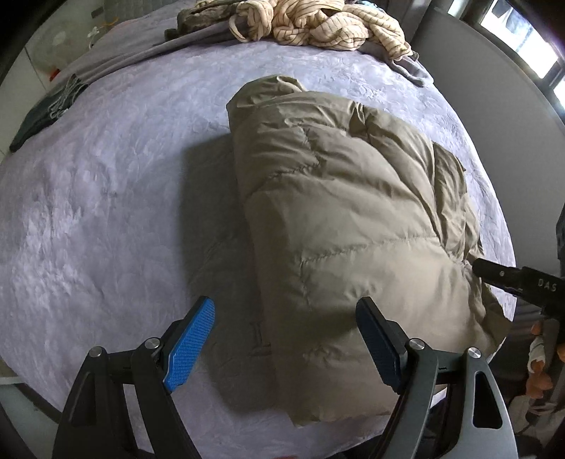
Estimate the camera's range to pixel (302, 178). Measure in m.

0.157 m

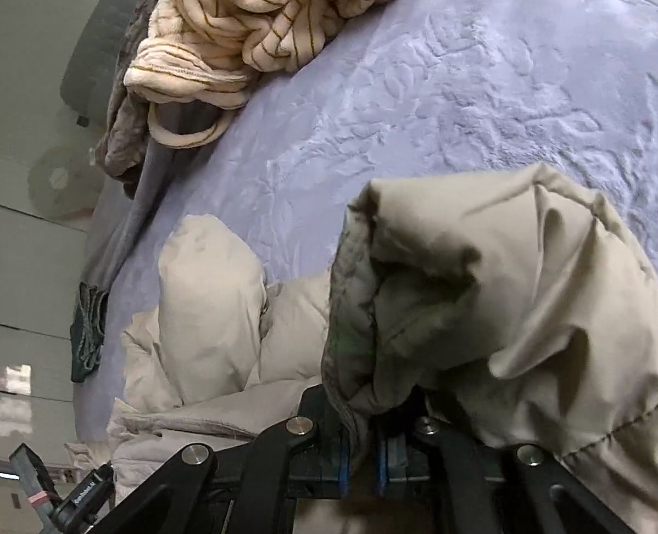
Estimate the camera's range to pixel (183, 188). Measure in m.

0.432 m

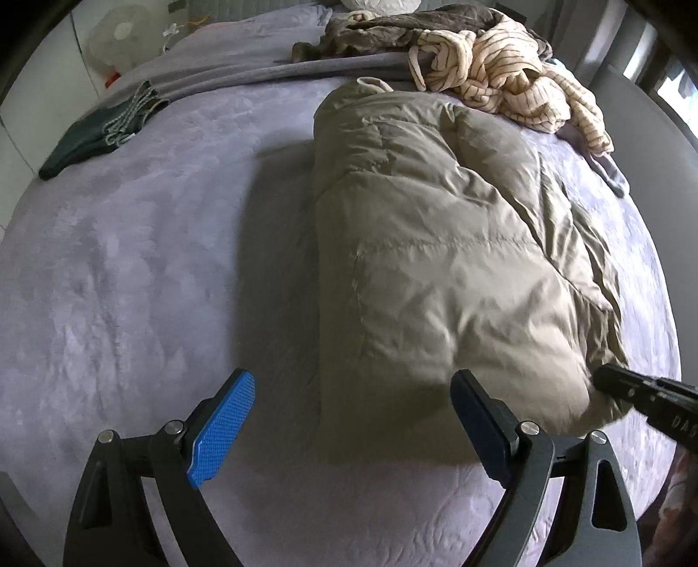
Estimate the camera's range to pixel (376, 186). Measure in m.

0.156 m

